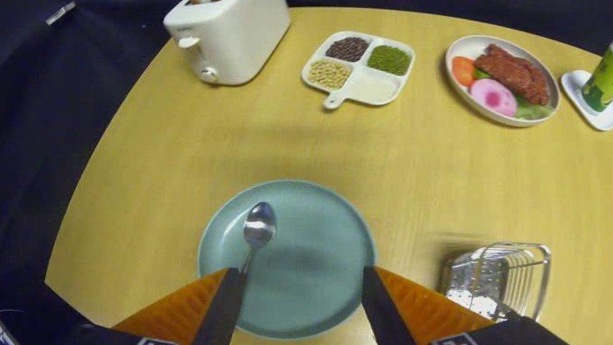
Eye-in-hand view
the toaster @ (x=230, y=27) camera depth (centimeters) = 36
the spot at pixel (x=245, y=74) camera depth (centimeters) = 45
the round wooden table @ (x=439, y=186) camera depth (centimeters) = 33
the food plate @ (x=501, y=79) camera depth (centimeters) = 36
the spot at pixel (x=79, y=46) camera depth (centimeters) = 59
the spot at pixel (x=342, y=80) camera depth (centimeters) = 42
